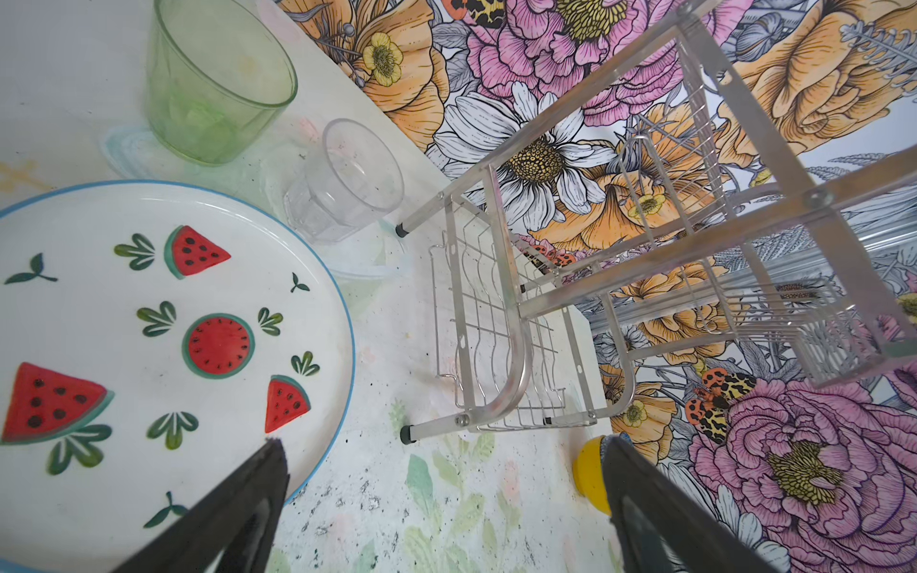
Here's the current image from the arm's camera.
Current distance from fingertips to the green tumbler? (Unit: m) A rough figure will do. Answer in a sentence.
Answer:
It measures 0.24 m.
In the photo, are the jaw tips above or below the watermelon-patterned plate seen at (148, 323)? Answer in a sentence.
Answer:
The jaw tips appear below the watermelon-patterned plate seen at (148, 323) in the photo.
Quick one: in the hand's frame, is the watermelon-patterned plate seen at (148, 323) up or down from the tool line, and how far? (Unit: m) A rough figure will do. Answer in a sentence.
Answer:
Go 0.02 m down.
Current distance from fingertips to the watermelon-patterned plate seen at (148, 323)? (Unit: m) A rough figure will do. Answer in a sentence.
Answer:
It measures 0.20 m.
